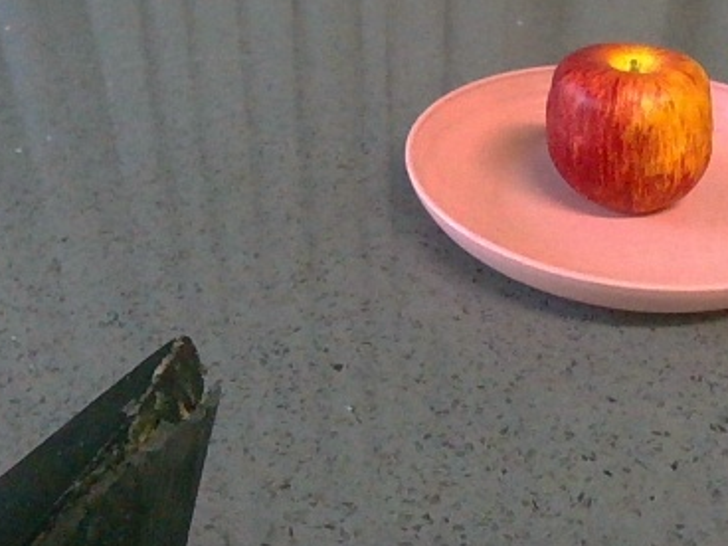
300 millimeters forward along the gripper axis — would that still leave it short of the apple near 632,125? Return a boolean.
False

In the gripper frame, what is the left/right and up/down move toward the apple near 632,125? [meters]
Move the gripper 0.062 meters right and 0.064 meters down.

